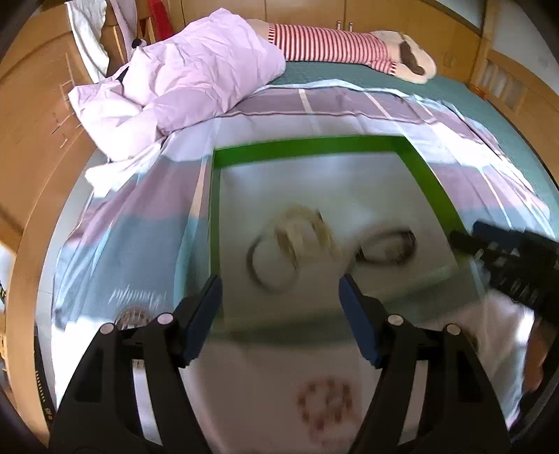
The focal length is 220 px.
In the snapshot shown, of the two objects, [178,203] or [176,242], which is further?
[178,203]

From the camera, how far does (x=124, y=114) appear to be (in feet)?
0.997

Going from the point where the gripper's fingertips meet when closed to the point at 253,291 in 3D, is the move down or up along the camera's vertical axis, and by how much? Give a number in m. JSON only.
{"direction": "down", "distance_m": 0.041}

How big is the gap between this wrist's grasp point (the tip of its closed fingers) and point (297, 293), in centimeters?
10.5

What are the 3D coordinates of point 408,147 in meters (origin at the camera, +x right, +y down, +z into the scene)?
(0.190, -0.110, 0.261)

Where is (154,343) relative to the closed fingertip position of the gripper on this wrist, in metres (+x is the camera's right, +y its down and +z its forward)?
(-0.044, 0.008, -0.074)

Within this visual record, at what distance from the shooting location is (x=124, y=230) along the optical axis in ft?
0.821

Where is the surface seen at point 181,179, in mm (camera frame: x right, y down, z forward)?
(-161, -70, 322)

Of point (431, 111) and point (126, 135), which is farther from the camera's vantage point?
point (431, 111)

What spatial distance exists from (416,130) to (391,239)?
1.133 ft

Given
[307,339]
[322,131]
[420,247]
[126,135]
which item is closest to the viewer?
[307,339]

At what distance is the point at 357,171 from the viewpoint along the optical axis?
1.022 ft

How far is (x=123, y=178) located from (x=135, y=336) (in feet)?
1.120

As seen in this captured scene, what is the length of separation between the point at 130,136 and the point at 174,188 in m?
0.139

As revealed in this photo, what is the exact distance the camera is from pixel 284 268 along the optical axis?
0.786ft

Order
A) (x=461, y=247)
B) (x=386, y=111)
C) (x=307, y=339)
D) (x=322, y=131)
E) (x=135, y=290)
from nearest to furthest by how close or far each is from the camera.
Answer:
(x=461, y=247) < (x=307, y=339) < (x=135, y=290) < (x=322, y=131) < (x=386, y=111)

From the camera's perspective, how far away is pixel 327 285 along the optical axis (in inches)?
8.97

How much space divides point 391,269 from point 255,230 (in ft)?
0.581

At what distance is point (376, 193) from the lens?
0.974 ft

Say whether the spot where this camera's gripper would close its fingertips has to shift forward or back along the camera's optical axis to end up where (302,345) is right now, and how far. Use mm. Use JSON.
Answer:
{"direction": "forward", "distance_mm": 64}

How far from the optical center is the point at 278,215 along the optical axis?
0.915 feet

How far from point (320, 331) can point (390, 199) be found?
8.41 inches

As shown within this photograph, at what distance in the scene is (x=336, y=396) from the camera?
16.1 cm

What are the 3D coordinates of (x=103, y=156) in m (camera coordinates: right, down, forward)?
(-0.363, -0.135, 0.317)

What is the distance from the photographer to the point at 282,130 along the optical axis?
39.2 centimetres

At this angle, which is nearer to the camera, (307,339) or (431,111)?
(307,339)

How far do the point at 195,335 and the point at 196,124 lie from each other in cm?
43.6
